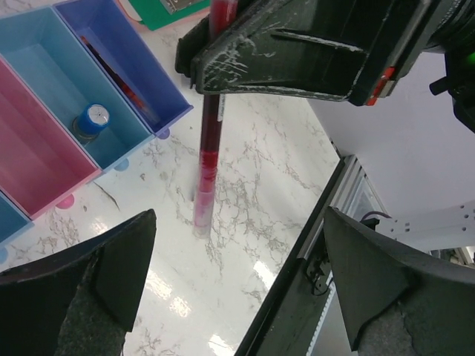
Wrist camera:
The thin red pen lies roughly 9.1 cm from the fingertips.
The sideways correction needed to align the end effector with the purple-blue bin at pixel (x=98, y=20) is 18.3 cm left.
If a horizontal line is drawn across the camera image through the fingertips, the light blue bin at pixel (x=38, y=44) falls above it.
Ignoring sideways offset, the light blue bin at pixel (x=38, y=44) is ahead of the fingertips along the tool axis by 26.1 cm.
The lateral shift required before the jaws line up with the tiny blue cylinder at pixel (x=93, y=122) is 15.5 cm left.
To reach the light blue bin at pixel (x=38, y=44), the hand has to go left.
